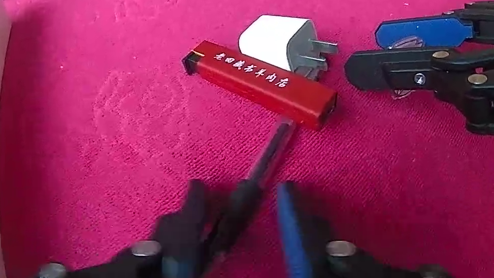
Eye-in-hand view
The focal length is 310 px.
Query: How wide should I open the fingers to get around the red lighter near (296, 97), in centimetres?
Result: 1.8cm.
Query: How far from the camera would you say the red lighter near (296, 97) is, in centimetres?
Result: 12.9cm.
Query: How far off is the pink cloth near (107, 129) from whoever took this picture, in centimetres?
Result: 14.8cm.
